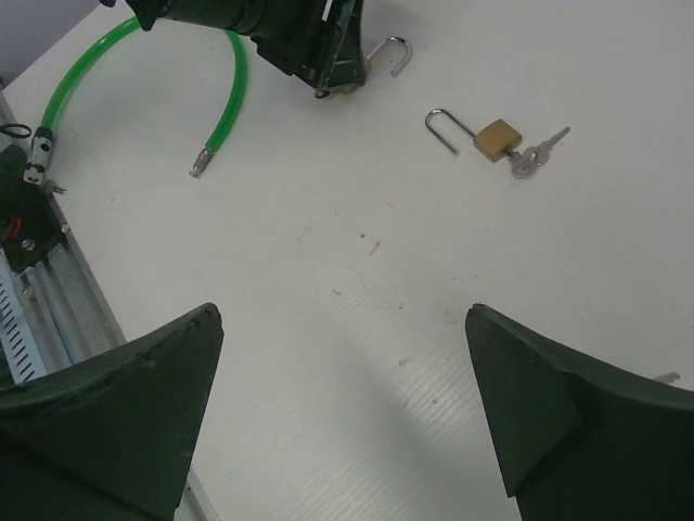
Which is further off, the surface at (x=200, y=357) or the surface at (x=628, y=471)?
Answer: surface at (x=200, y=357)
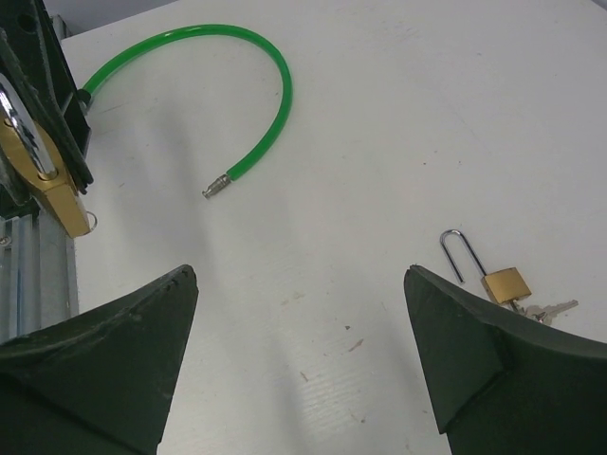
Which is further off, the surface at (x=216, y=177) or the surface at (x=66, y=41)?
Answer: surface at (x=66, y=41)
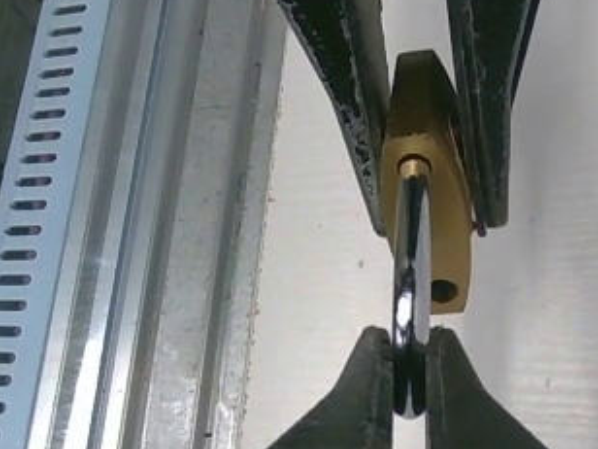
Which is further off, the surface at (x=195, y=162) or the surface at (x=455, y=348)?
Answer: surface at (x=195, y=162)
